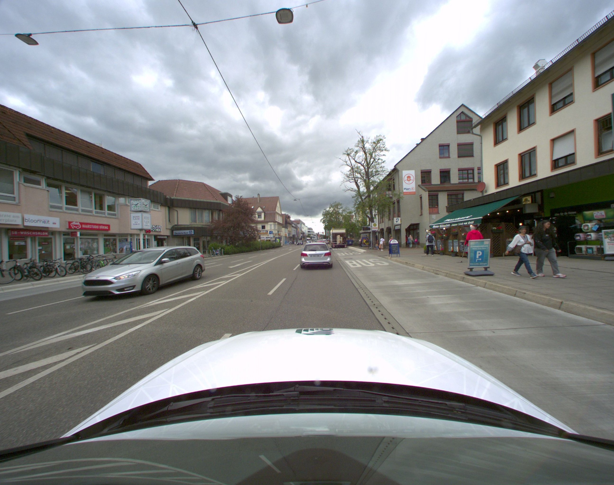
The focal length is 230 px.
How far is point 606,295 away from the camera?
4473mm

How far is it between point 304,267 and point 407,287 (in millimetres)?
6865

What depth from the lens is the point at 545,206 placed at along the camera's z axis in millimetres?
12589

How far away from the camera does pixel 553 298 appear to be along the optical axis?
4.56 m

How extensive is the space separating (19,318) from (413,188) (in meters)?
31.5

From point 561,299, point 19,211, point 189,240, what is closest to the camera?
point 561,299

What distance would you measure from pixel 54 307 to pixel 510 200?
19241 millimetres

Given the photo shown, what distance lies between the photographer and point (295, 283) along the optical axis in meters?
8.37

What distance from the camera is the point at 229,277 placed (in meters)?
10.1

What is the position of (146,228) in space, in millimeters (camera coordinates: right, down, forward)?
(-13354, -1014, 18585)

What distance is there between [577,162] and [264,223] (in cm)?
6106

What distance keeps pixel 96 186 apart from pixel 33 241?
6.37 metres

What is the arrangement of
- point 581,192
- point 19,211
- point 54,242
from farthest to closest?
point 54,242
point 19,211
point 581,192

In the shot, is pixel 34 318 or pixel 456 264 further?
pixel 456 264

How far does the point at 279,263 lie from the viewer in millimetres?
15843

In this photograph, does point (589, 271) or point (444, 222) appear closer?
point (589, 271)

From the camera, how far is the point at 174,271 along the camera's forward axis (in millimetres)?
8269

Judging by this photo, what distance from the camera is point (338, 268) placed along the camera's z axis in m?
12.3

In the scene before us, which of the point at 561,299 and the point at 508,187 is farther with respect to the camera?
the point at 508,187

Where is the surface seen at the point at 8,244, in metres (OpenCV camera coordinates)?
(-20.93, 0.23, 15.88)

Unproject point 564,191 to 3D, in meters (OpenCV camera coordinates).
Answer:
(13.00, -2.51, 11.82)

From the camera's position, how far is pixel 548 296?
4663 mm

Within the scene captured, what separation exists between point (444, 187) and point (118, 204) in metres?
36.7
